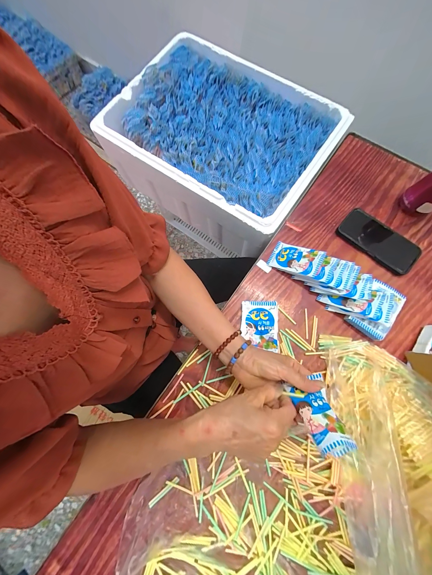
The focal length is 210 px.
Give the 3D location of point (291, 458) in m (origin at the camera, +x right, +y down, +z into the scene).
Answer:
(0.134, 0.302, 0.370)

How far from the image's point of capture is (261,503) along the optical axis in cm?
35.7

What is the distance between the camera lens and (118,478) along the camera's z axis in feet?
0.893

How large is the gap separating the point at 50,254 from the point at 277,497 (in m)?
0.494

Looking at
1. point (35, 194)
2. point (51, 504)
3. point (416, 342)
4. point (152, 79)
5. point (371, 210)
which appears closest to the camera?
point (35, 194)

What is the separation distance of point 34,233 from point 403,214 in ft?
2.200

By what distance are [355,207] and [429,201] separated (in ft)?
0.431

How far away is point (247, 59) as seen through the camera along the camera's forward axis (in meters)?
0.581

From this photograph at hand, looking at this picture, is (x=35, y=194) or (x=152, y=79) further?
(x=152, y=79)

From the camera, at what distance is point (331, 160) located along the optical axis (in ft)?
1.730

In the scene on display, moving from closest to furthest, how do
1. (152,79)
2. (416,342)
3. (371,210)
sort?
(416,342)
(371,210)
(152,79)

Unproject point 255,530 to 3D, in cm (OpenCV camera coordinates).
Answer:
(6.5, 40.1, 34.7)

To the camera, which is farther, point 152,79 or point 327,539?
point 152,79

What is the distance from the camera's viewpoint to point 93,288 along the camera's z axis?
219mm

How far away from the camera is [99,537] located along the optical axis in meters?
0.355

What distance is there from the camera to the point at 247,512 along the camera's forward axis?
1.160 feet

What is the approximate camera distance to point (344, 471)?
0.357 m

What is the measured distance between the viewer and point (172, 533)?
0.338 metres

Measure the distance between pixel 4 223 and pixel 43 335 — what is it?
0.091m

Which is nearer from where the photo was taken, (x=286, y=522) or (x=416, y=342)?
(x=286, y=522)

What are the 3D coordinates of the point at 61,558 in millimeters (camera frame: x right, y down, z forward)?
(-257, 450, 348)

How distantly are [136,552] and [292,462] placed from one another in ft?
0.926

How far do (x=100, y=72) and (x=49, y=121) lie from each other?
1655mm
